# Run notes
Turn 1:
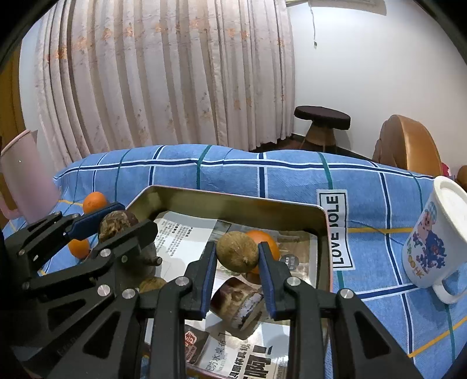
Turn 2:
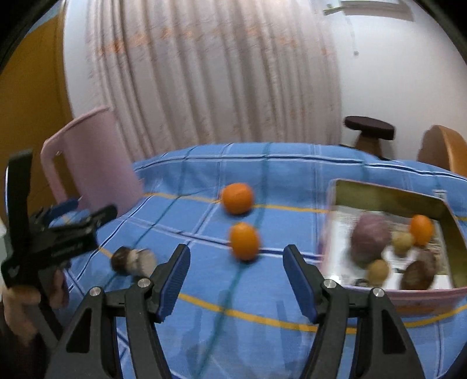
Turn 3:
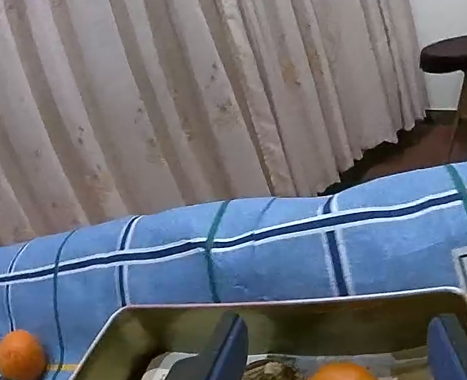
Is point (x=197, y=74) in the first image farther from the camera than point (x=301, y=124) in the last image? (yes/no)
No
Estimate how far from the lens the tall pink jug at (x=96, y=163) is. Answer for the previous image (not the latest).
248 mm
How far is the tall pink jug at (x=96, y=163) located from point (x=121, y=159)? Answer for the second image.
55 mm
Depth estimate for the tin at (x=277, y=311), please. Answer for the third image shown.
194 mm
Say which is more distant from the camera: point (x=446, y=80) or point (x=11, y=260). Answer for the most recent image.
Point (x=446, y=80)
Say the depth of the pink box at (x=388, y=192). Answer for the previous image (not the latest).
168 mm
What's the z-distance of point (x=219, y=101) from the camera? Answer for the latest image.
1312 mm
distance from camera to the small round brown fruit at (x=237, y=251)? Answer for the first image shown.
104 mm
